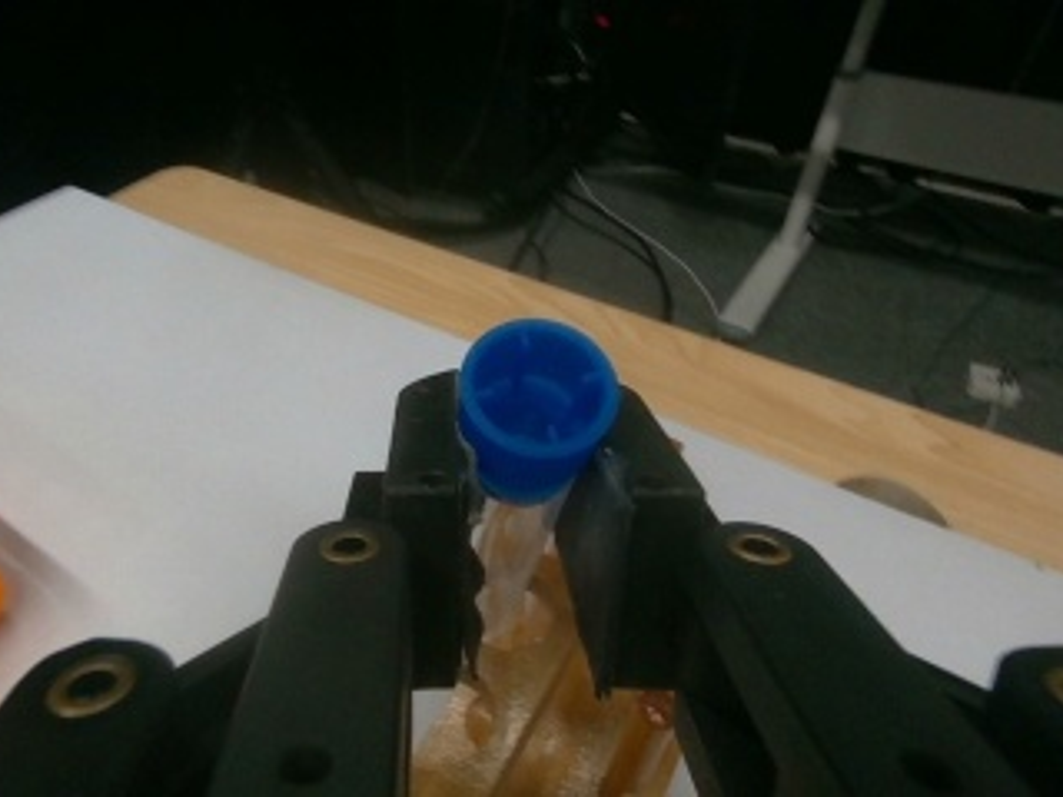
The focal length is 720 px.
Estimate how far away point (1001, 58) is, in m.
1.410
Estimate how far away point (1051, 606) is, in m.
0.266
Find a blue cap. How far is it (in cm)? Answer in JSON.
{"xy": [536, 373], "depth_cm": 9.5}
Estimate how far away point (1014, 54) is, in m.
1.398
